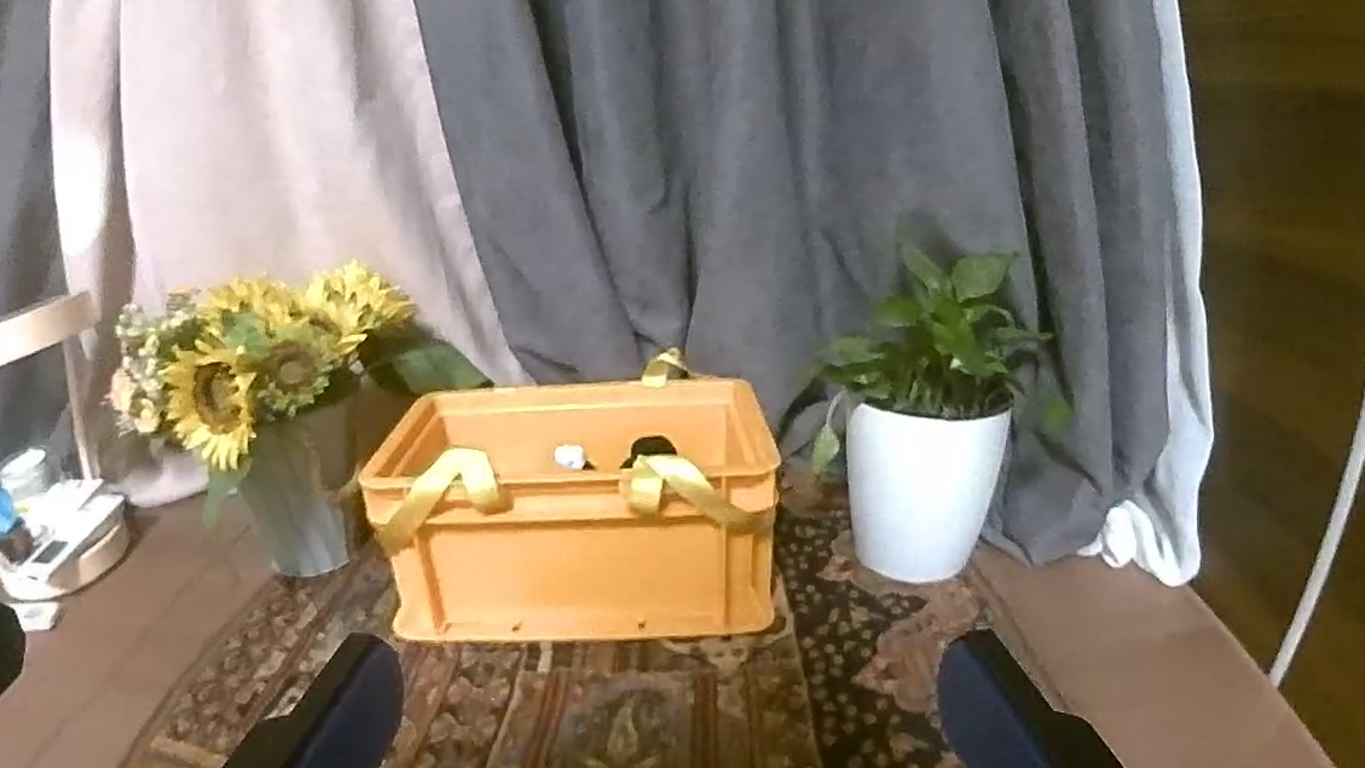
If the sunflower vase located at (296, 501) stays put, which way does the white potted plant located at (925, 489) go to reach it, right or left?
1. right
2. left
2
Taking the orange crate located at (586, 561) as the fixed target, in which direction, right or left, must the white potted plant located at (925, 489) travel within the frame?
1. left
2. right
1
For grasp planning: is the width of the orange crate located at (586, 561) less than 20 inches?
1. No
2. Yes
2
